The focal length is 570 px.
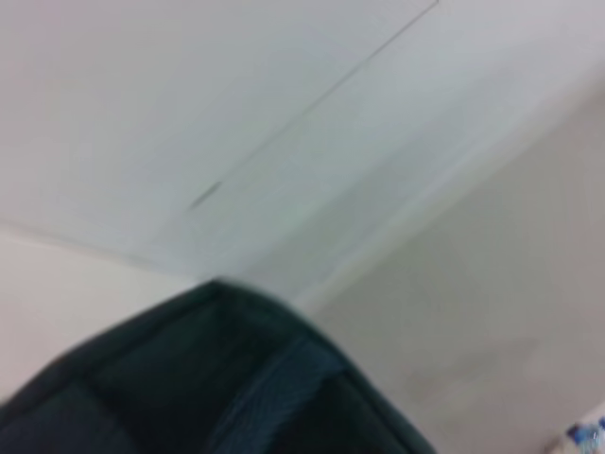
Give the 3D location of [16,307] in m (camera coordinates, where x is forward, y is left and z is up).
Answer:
(0.440, 0.212, -0.059)

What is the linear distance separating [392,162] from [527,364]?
2.719 feet

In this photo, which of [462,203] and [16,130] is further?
[462,203]

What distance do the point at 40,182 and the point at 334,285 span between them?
1021 mm

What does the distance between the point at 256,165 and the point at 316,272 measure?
0.60m

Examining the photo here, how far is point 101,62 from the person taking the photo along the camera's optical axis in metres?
0.42

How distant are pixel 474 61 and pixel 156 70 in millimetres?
522

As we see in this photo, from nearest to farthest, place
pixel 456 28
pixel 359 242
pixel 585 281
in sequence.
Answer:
1. pixel 456 28
2. pixel 359 242
3. pixel 585 281

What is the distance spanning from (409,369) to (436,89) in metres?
0.90

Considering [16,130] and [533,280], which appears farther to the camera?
[533,280]

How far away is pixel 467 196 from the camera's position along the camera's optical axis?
5.039 feet

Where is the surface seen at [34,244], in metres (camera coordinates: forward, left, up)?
(0.528, 0.238, -0.013)

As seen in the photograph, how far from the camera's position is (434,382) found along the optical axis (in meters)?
1.50

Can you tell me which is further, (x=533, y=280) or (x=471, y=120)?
(x=533, y=280)

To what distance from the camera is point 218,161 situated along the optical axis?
62.6 centimetres

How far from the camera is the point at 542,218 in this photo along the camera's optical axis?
151.0cm

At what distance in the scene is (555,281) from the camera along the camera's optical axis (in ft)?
4.91

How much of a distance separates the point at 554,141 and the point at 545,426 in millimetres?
736

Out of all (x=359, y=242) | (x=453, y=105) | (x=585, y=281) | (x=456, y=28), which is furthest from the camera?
(x=585, y=281)

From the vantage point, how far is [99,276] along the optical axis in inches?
23.70

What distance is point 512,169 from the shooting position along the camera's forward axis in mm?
1526

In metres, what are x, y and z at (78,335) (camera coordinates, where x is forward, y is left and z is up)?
(0.490, 0.184, -0.089)

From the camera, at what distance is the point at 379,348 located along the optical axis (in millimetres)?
1517
